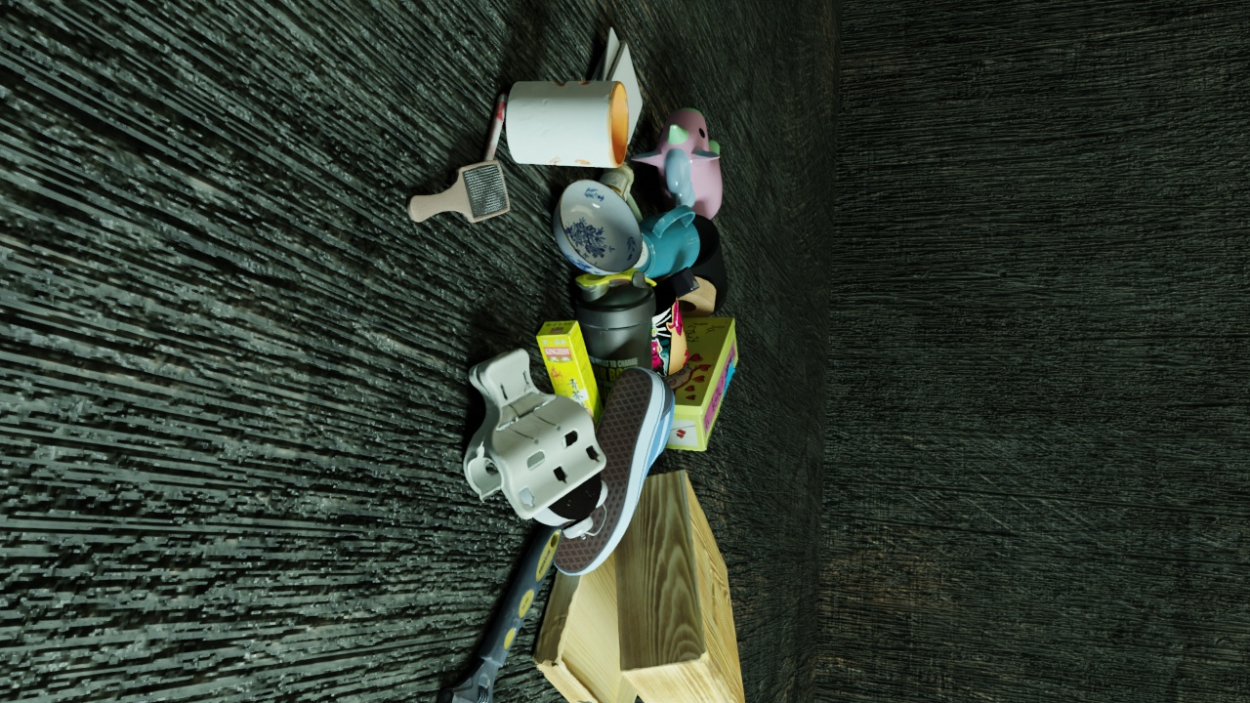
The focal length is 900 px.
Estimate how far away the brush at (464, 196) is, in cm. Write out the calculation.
Edges: (407, 211), (506, 185)
Physical span across the view ≈ 8.9 cm
Apparent span = √((506 − 407)² + (211 − 185)²) = 102 px
Distance from the camera = focal length × physical span / apparent span = 900 × 8.9 / 102 = 78.5 cm
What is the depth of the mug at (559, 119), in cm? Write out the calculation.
Edges: (504, 124), (629, 124)
Physical span across the view ≈ 12.3 cm
Apparent span = 629 − 504 = 125 px
Distance from the camera = focal length × physical span / apparent span = 900 × 12.3 / 125 = 88.6 cm
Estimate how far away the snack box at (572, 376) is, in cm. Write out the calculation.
Edges: (560, 320), (593, 419)
Physical span across the view ≈ 11.5 cm
Apparent span = √((593 − 560)² + (419 − 320)²) = 104 px
Distance from the camera = focal length × physical span / apparent span = 900 × 11.5 / 104 = 99.5 cm
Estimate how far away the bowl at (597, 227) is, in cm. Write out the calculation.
Edges: (597, 181), (597, 274)
Physical span across the view ≈ 10.4 cm
Apparent span = 274 − 181 = 93 px
Distance from the camera = focal length × physical span / apparent span = 900 × 10.4 / 93 = 100.6 cm
